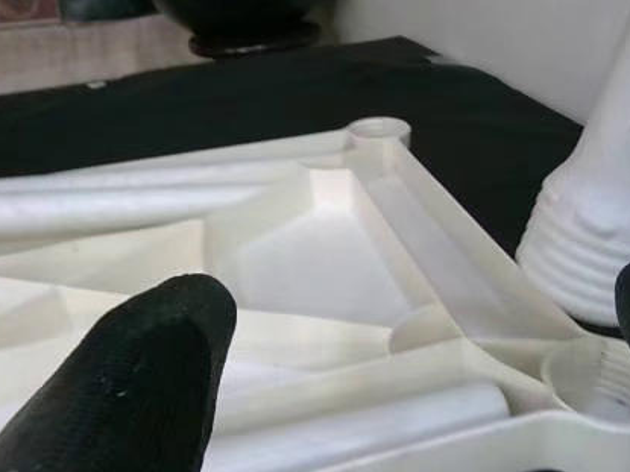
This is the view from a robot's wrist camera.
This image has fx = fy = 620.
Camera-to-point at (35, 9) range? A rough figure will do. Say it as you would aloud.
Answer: one thousand one hundred seventy millimetres
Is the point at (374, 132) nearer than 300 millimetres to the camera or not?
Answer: no
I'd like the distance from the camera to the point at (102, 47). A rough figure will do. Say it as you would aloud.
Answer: one thousand two hundred one millimetres
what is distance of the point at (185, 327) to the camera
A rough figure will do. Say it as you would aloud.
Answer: eighty-five millimetres
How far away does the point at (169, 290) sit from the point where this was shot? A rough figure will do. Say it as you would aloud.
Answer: ninety-one millimetres
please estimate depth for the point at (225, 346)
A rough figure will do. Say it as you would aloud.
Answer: ninety-nine millimetres
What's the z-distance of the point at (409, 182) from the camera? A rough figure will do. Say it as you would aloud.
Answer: four hundred forty-four millimetres
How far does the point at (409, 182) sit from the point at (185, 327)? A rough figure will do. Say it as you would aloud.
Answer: three hundred seventy-two millimetres
